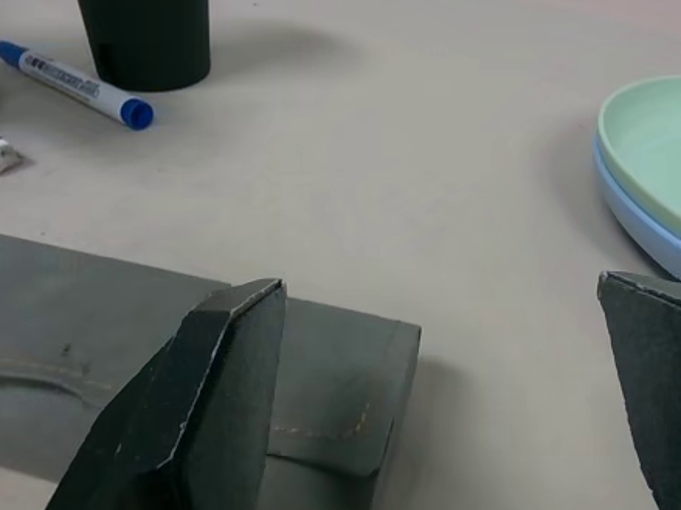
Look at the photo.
est. distance the point at (343, 324) to the grey rectangular case at (118, 357) (millimeters) = 53
d(the point at (608, 295), the point at (480, 165)) (millimeters) = 168
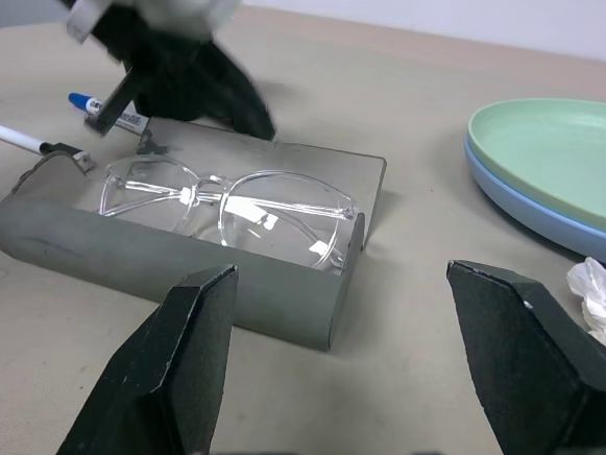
est. distance the white wad at (605, 296) to the light blue plate at (530, 208) (millimeters) = 61
d(the case at (174, 259), the mint green plate at (556, 156)) (millimeters) = 260
